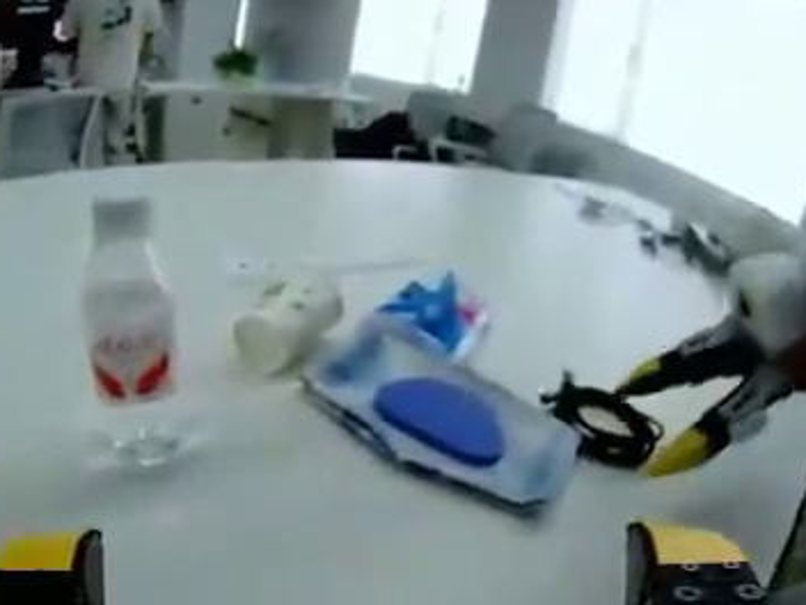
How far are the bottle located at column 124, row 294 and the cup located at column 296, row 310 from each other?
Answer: 0.180 meters
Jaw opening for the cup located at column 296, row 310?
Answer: 0.059 meters
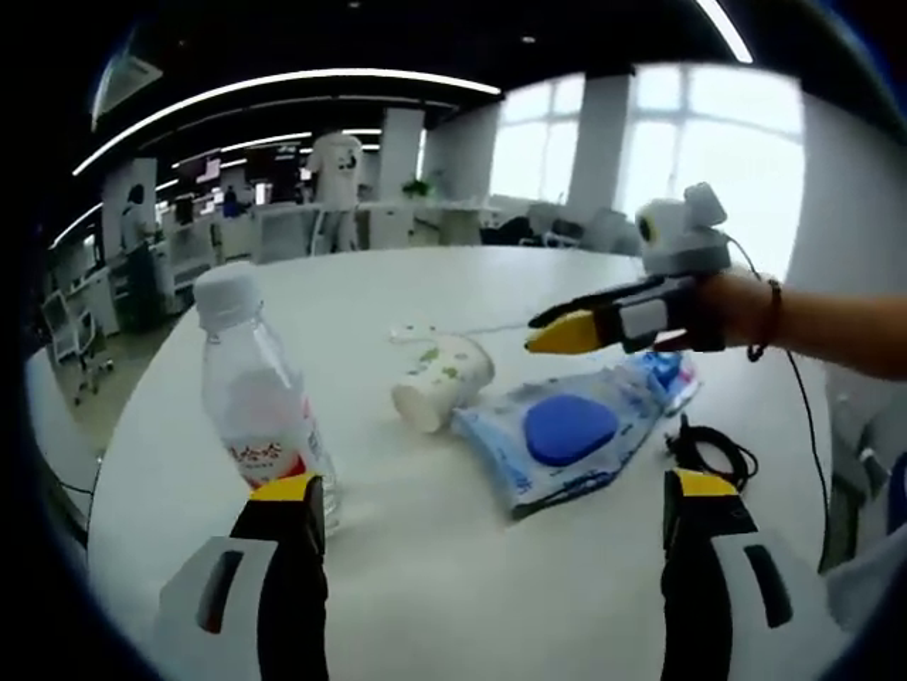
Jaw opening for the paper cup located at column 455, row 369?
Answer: 0.055 meters
